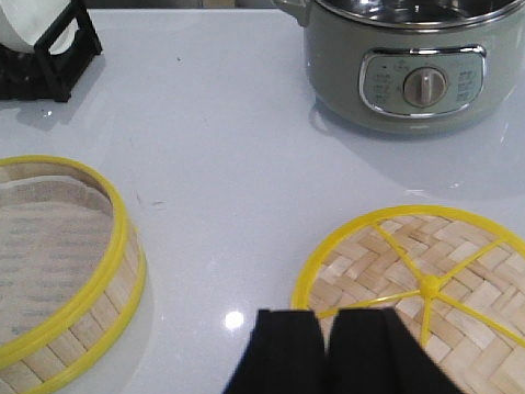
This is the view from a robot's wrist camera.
Tapping the knob on its left edge sends it which way, away from the centre or toward the centre of the image? -> away from the centre
Sweeping a ruler's edge top-to-bottom across the picture, which object does it meet first, the knob or the woven lid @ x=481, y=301? -> the knob
